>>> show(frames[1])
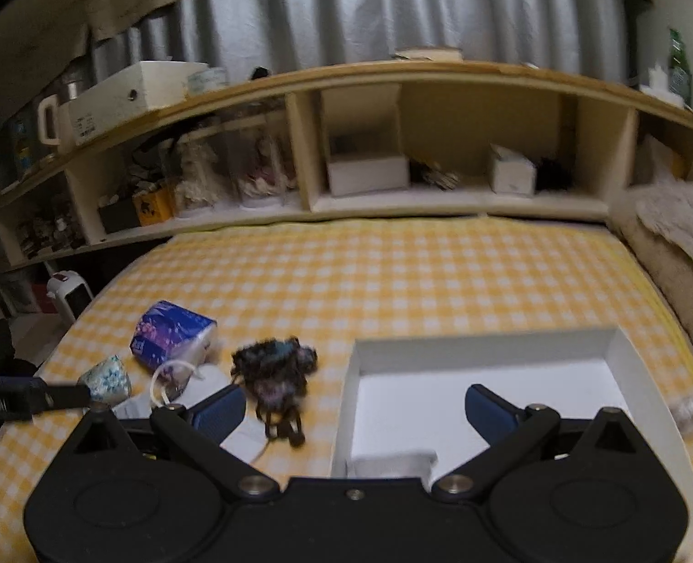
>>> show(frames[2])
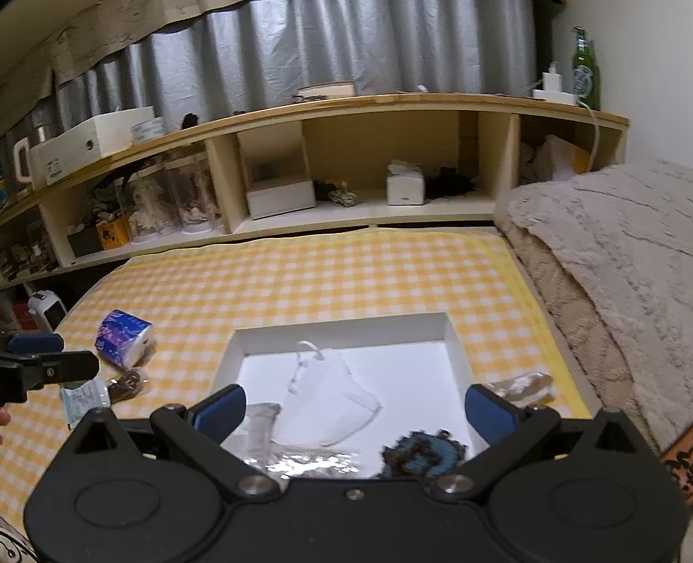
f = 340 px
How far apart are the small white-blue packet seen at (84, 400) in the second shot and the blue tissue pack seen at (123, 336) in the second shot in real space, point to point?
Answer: roughly 13 centimeters
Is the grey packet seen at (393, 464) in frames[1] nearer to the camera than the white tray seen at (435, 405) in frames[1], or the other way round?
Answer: the grey packet
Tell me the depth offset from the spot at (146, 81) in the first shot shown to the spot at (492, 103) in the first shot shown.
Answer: roughly 19 centimeters
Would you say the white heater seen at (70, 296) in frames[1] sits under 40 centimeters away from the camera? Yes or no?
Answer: no
